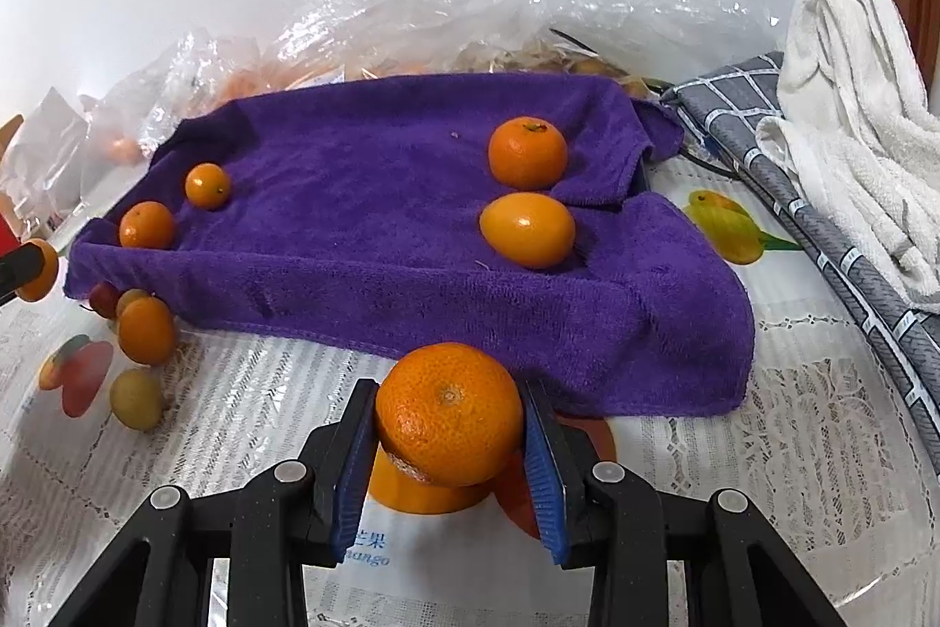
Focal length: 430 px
The purple terry towel seen at 346,235 stays put; if you carried the oval fruit seen at 530,229 there, would you move it right or left across the image?
left
Based on the image, is the oval fruit seen at 530,229 more than 2 centimeters across?
Yes.
